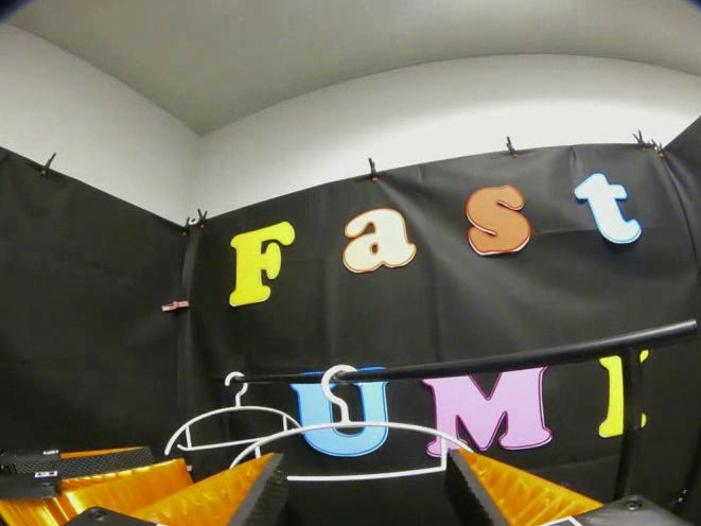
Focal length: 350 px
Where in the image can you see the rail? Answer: <484, 365>
